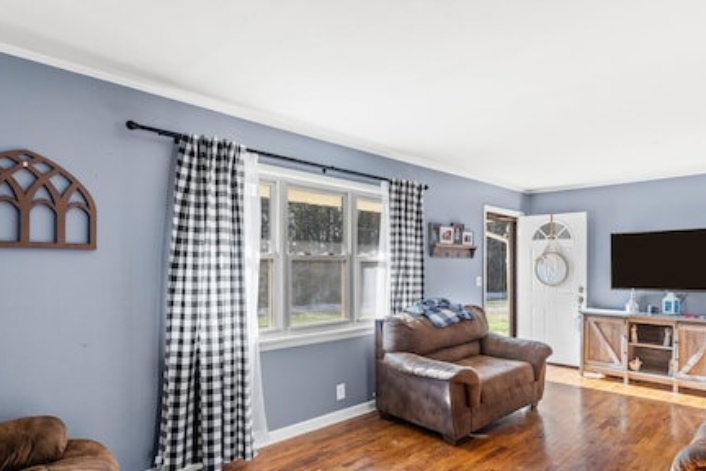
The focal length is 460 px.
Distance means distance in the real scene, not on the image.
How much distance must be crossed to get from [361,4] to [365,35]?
0.25m

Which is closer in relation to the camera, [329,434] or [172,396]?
[172,396]

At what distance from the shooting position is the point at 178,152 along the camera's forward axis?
3.14 metres

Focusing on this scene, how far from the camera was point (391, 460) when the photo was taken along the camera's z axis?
306cm

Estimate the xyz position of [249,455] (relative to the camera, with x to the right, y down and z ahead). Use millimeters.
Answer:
(-674, 1473, 3104)

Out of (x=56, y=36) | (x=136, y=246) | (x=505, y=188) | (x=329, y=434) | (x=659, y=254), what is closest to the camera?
(x=56, y=36)

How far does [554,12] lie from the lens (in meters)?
1.96

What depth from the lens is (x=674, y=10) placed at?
6.16ft

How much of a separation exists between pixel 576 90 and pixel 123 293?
9.77 ft

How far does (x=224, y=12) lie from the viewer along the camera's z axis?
2183mm

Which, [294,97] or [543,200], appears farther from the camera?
[543,200]

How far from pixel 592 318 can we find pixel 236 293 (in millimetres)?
4078

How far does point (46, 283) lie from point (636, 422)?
168 inches

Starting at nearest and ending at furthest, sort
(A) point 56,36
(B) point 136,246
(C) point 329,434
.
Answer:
(A) point 56,36 → (B) point 136,246 → (C) point 329,434

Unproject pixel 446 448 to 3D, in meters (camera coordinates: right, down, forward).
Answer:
(0.69, 1.56, 3.21)

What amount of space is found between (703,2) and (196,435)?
3.52m

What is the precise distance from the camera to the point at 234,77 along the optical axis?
2896 mm

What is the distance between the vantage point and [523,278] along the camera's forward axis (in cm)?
605

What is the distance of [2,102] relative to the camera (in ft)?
8.58

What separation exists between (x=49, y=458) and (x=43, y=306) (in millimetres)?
801

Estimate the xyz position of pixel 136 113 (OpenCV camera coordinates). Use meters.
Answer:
(-1.26, -0.71, 3.03)

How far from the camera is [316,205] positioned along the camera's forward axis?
3958 mm

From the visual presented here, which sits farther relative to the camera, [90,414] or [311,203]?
[311,203]
